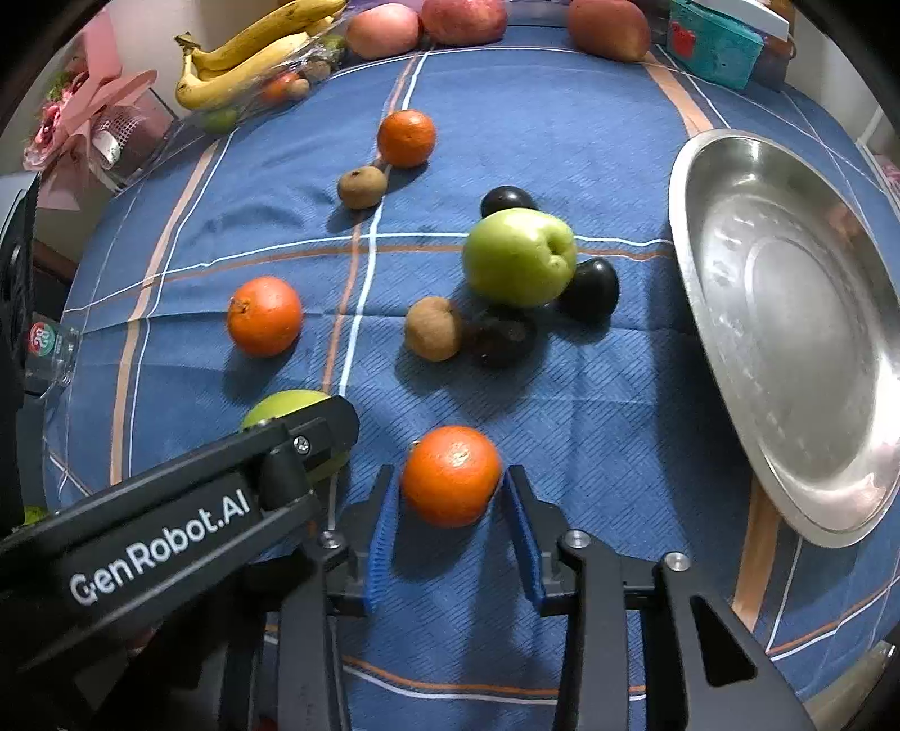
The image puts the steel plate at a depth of 12.8 centimeters.
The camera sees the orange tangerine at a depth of 10.5 centimeters.
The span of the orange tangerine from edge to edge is 3.1 centimeters.
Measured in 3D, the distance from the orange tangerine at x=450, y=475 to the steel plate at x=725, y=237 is 18.5 centimeters.
